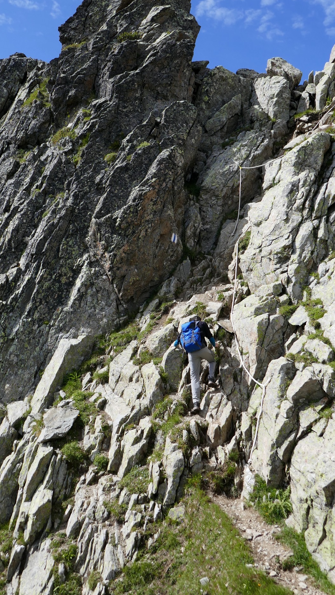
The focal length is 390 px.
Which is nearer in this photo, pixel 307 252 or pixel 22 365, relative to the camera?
pixel 307 252

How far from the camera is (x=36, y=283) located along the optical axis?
834 inches

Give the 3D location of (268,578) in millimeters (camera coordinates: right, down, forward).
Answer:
(2493, 6853, 10536)

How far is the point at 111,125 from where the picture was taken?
24.3m

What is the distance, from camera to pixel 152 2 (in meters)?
29.6

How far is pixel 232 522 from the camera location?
12.1 m

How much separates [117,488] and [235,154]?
18.9 metres

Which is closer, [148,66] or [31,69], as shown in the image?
[148,66]

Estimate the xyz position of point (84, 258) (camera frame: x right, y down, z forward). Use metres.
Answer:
(-4.69, -2.25, 21.65)

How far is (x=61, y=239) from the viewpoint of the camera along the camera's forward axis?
21.9 m

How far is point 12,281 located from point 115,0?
87.1ft

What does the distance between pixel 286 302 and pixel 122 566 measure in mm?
10181

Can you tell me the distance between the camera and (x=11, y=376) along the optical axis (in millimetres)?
20105

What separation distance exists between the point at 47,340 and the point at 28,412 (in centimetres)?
384

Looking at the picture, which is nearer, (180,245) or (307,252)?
(307,252)

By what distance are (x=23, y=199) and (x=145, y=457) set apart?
18.0m

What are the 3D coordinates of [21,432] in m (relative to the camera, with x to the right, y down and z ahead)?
(-6.26, 5.70, 17.39)

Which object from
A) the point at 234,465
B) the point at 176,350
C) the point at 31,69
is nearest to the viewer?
the point at 234,465

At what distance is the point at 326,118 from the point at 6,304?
2140cm

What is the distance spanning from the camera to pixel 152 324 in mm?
19034

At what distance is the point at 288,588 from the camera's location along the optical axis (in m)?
10.3

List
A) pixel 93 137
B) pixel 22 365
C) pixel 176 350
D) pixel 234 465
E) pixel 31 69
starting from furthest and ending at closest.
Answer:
pixel 31 69 > pixel 93 137 > pixel 22 365 > pixel 176 350 > pixel 234 465

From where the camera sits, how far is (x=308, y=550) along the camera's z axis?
35.8 feet
